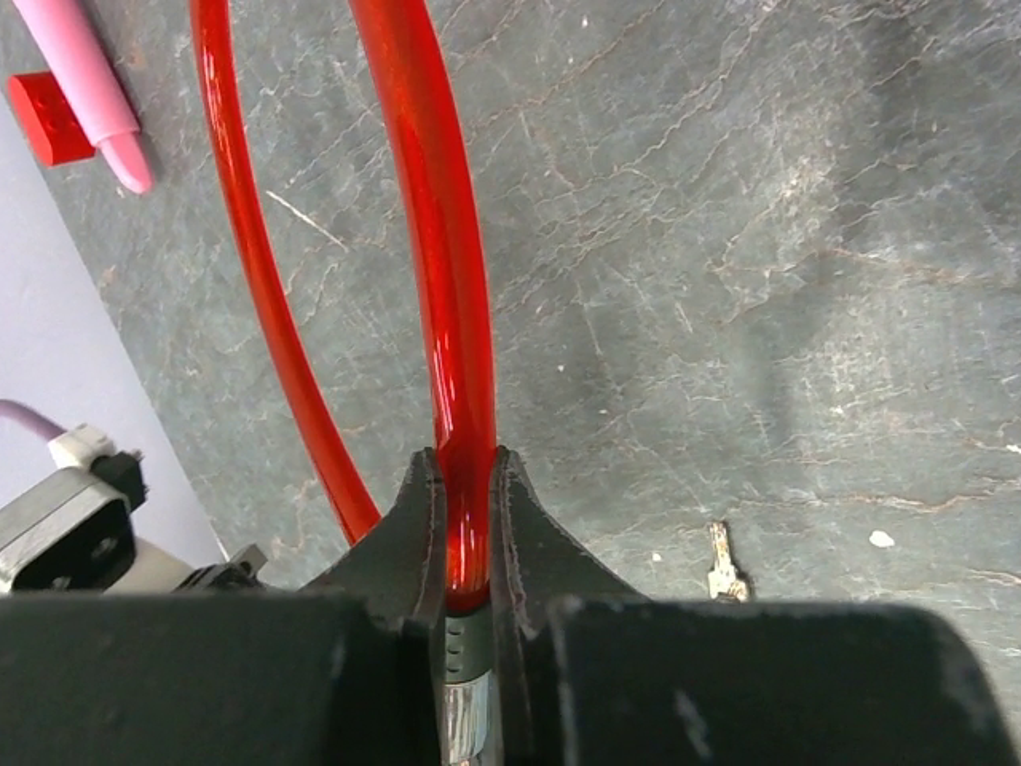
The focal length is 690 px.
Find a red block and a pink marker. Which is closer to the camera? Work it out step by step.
Red block: pixel (53, 131), depth ≈ 48.4 cm
Pink marker: pixel (58, 40), depth ≈ 41.8 cm
Compare the depths: 41.8 < 48.4
Answer: pink marker
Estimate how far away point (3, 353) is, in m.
0.64
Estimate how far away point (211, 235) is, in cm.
45.4
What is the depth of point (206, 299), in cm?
49.8
